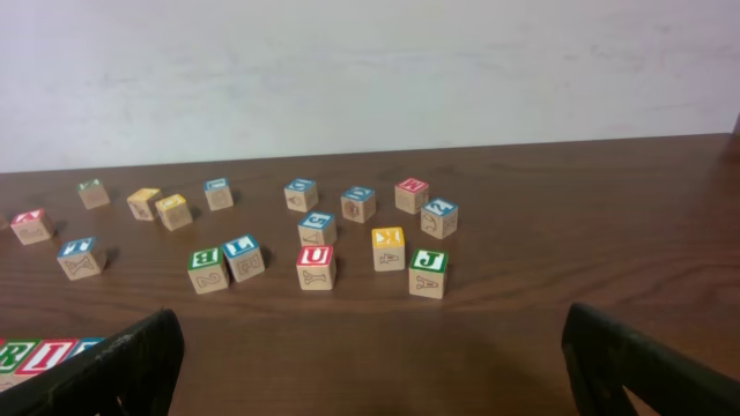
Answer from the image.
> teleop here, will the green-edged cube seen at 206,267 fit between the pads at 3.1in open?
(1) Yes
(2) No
(1)
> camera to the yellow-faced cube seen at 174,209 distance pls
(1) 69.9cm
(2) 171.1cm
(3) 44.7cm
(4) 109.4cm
(3)
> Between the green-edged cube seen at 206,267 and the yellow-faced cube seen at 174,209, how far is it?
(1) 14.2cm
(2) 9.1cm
(1)
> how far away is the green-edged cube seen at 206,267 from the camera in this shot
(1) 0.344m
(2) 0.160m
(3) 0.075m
(1)
